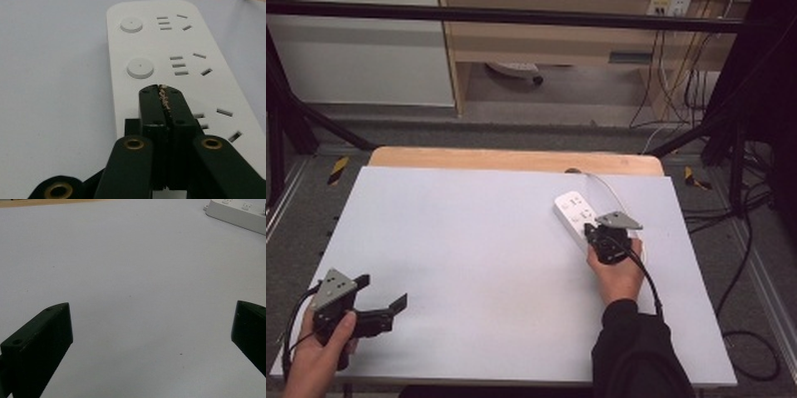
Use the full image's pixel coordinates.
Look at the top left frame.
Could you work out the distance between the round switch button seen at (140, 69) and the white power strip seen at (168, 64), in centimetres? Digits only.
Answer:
1.7
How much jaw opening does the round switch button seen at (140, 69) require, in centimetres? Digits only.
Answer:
1.4
